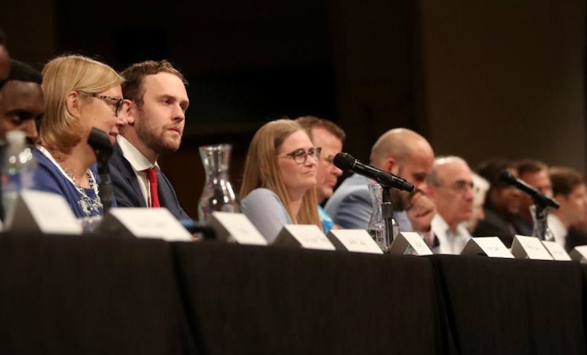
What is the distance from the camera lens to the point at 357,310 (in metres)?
4.37

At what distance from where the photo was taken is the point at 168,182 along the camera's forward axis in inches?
276

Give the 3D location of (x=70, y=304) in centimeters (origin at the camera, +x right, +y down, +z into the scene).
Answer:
(-31, 18, 297)

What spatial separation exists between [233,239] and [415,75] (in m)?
15.0

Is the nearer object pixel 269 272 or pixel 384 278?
pixel 269 272

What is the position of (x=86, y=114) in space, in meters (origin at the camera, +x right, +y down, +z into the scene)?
(-0.58, -0.18, 6.01)

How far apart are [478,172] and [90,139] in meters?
9.93

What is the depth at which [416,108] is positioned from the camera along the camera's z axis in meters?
18.8

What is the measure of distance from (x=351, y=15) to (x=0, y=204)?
1590 centimetres

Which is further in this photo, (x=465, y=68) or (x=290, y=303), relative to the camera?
(x=465, y=68)

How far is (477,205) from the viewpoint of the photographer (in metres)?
13.7

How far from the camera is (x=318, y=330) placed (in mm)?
4084

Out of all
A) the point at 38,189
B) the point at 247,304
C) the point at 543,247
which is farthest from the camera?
the point at 543,247

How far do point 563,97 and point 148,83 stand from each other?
1200 centimetres

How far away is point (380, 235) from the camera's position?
6.24 m

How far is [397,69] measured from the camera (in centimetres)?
1955

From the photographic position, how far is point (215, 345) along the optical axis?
3516mm

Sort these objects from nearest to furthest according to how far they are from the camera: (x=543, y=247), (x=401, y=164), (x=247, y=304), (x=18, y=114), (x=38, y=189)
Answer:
(x=247, y=304)
(x=18, y=114)
(x=38, y=189)
(x=543, y=247)
(x=401, y=164)

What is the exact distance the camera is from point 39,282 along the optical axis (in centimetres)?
288

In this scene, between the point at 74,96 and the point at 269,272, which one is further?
the point at 74,96

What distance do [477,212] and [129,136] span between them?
6.39m

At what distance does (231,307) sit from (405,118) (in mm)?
15704

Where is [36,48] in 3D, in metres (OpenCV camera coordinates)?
(-2.01, -1.01, 16.61)
